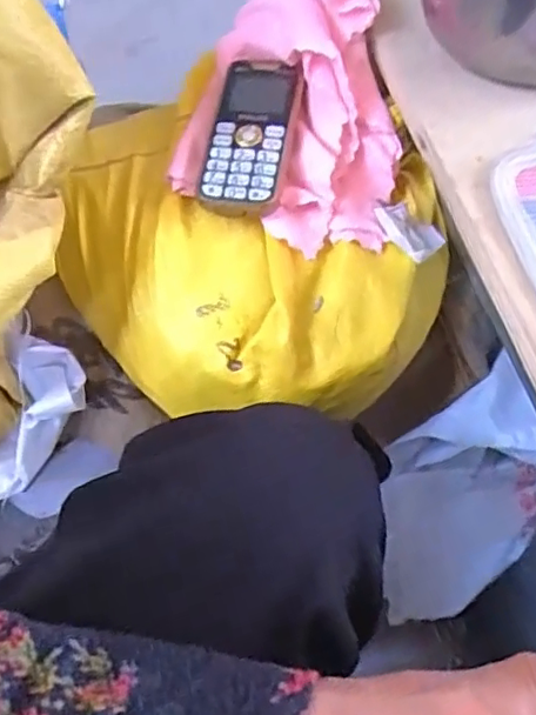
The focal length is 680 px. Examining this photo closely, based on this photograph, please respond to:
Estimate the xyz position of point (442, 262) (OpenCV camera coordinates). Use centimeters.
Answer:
(12.8, -7.0, 49.8)

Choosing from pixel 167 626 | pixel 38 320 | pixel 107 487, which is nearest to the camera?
pixel 167 626

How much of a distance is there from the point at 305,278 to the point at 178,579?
0.762ft

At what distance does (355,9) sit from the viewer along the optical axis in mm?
497

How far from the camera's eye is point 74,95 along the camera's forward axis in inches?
15.48

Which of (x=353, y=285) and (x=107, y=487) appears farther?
(x=353, y=285)

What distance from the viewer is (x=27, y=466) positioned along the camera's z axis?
1.762ft

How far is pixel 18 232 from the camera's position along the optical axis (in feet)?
1.370

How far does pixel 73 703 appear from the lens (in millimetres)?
262

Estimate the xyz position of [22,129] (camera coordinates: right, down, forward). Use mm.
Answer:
(-153, -142, 418)

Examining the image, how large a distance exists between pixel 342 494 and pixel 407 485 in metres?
0.287

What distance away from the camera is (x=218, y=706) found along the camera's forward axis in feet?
0.841

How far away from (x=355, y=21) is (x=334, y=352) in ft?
0.827

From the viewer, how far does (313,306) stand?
0.466 metres

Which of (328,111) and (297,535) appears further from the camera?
(328,111)

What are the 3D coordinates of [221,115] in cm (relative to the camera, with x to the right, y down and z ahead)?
(-3.4, -17.9, 49.7)

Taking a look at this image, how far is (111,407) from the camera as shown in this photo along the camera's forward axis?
21.45 inches

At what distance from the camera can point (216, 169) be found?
1.555 ft

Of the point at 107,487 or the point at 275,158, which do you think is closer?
the point at 107,487

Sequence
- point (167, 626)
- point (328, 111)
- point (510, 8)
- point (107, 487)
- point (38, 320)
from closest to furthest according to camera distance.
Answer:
point (167, 626) → point (107, 487) → point (510, 8) → point (328, 111) → point (38, 320)

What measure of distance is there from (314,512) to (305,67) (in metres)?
0.330

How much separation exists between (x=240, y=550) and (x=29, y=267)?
22.1 cm

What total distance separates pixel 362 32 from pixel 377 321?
226 millimetres
